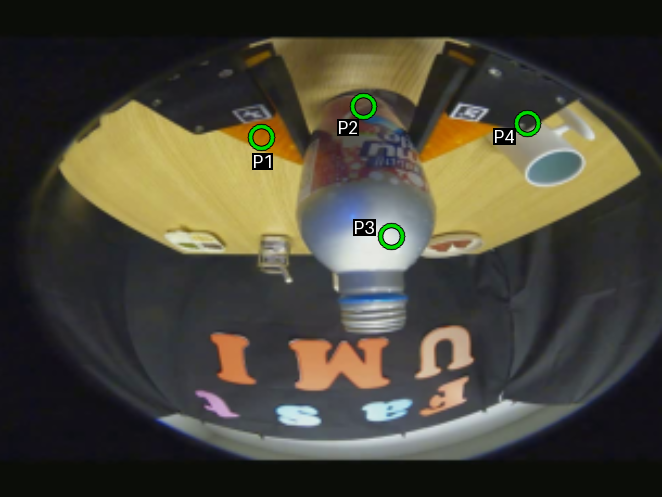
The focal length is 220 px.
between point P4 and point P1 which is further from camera Point P1
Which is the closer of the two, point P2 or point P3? Point P3
